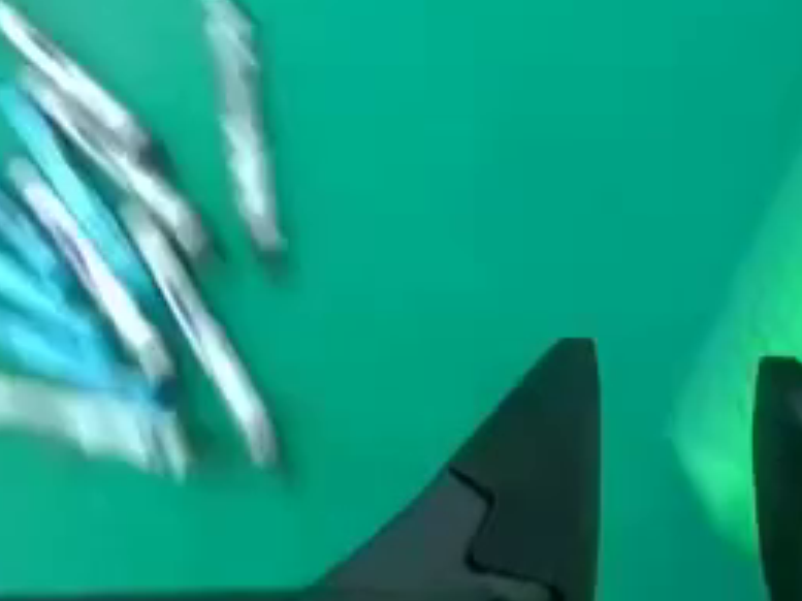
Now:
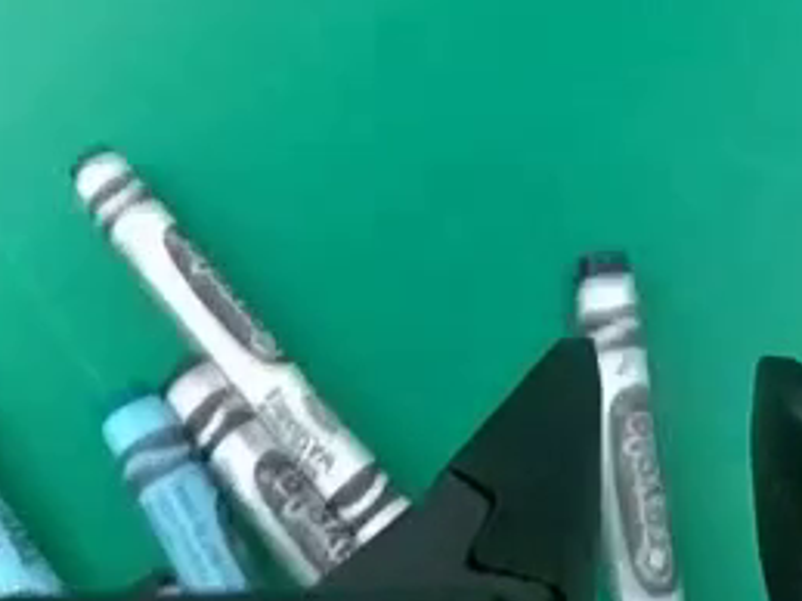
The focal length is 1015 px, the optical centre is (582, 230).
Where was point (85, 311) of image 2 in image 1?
out of view
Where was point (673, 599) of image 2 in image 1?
[262, 152]
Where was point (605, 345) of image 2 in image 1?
[229, 46]
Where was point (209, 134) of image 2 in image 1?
out of view
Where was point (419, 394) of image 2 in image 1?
[147, 88]
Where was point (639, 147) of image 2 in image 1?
out of view
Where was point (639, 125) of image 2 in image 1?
out of view
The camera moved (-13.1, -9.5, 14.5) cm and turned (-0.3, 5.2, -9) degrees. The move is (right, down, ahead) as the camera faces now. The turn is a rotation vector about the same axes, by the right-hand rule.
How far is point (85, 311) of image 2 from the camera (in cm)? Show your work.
In image 1: out of view, so can't triangulate
Estimated depth ≈ 16.1 cm
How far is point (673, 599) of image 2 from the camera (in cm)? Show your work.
In image 1: (262, 152)
Lens distortion: small
Corrected for the turn = (262, 152) rotated by (0.3, -5.2, 9) degrees = (175, 86)
Shift in y = 86 - 599 = -513 px
Pixels from centre = 86 - 230 = -144 px
Depth = (focal length * move down - pixels from centre * move ahead) / shift = (1015 * (-9.5) - (-144) * 14.5) / (-513) = (-9642.5 - (-2088)) / (-513) = -7554.5 / (-513) = 14.7 cm
